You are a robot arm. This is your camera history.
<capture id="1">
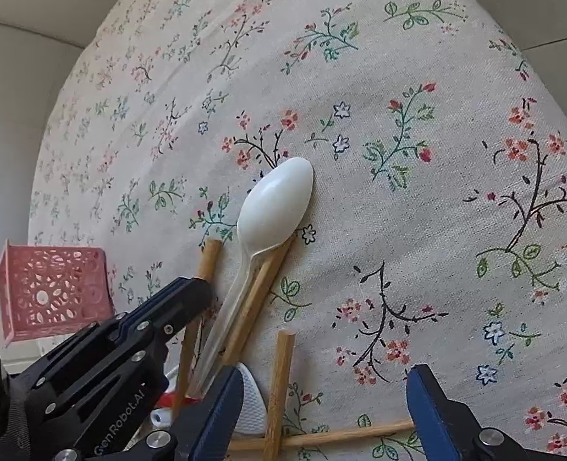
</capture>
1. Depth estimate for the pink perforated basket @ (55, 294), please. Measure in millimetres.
It's about 232 millimeters away.
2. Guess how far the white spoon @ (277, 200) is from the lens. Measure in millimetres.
The camera is 170 millimeters from the white spoon @ (277, 200).
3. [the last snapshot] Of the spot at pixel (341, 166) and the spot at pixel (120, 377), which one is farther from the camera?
The spot at pixel (341, 166) is deeper.
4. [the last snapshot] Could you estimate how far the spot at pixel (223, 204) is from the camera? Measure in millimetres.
I'd estimate 203 millimeters.
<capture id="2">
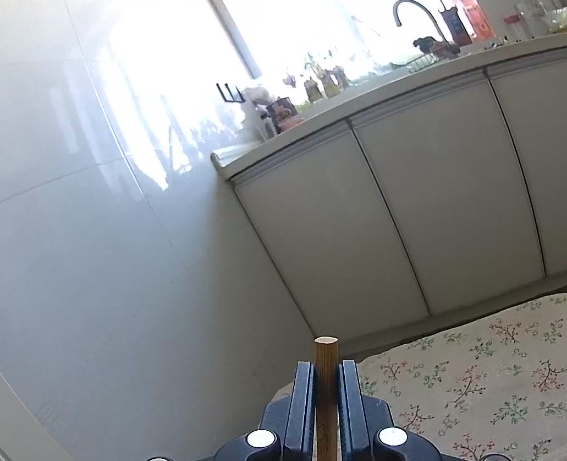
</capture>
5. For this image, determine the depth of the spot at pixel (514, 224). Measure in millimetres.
It's about 798 millimeters away.
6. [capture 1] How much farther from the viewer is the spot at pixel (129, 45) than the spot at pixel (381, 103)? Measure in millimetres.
Just about 189 millimeters.
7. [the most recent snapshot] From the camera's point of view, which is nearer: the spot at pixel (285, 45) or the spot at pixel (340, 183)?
Looks like the spot at pixel (340, 183).
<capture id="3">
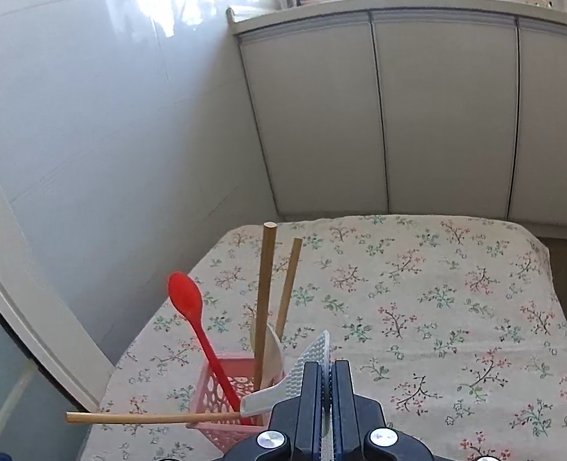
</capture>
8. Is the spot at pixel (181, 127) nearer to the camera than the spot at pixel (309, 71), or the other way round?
The spot at pixel (181, 127) is the nearer one.
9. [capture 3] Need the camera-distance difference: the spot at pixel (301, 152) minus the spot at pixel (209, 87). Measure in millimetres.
Estimated 243 millimeters.
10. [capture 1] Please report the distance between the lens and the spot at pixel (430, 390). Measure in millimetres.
Roughly 85 millimeters.
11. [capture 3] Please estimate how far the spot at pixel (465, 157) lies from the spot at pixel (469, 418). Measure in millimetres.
About 827 millimeters, straight-line.
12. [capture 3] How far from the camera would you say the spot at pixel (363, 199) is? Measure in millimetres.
Roughly 1098 millimeters from the viewpoint.
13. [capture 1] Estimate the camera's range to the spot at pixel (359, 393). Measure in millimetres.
142 millimeters or so.
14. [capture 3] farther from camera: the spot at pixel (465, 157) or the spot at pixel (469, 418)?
The spot at pixel (465, 157), I'd say.
